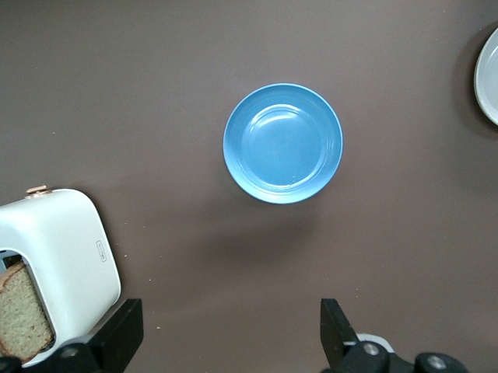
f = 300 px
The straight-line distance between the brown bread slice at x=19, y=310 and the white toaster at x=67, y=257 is 3.2 inches.
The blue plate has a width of 7.8 inches.
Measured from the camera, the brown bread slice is 14.6 inches away.
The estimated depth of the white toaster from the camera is 16.8 inches.
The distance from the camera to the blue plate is 20.4 inches.
